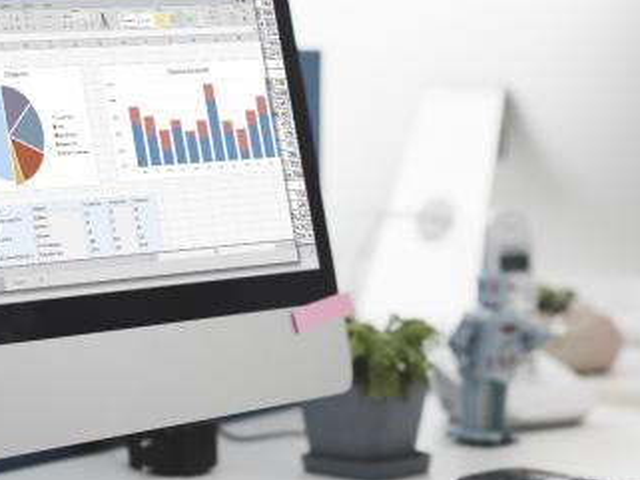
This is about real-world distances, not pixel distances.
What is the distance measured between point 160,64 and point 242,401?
27 centimetres

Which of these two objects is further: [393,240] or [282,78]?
[393,240]

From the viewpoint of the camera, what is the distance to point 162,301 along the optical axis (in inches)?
45.4

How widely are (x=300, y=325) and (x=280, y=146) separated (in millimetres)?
151

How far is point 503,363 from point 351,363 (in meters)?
0.27

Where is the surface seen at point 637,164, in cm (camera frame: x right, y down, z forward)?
(37, -9, 183)

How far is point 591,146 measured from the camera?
183cm

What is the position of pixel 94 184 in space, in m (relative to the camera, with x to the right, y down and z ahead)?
(-0.17, -0.04, 1.13)

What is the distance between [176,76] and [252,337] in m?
0.22

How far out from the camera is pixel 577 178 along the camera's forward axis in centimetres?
186

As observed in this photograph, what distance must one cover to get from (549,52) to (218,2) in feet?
2.13

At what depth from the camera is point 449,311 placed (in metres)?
1.97

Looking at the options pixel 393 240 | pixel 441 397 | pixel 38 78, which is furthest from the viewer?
pixel 393 240

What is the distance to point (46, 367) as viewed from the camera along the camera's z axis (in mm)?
1070

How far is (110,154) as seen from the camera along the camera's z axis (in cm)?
114

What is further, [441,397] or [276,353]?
[441,397]

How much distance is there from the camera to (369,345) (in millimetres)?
1420

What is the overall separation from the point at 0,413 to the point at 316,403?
456 millimetres

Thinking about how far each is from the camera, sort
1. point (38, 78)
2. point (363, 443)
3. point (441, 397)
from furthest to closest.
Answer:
point (441, 397) → point (363, 443) → point (38, 78)

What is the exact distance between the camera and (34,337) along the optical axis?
107 cm

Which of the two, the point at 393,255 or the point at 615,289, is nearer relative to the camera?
the point at 393,255

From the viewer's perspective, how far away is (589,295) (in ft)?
8.42

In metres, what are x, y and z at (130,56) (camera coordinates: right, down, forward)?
(-0.15, -0.14, 1.18)
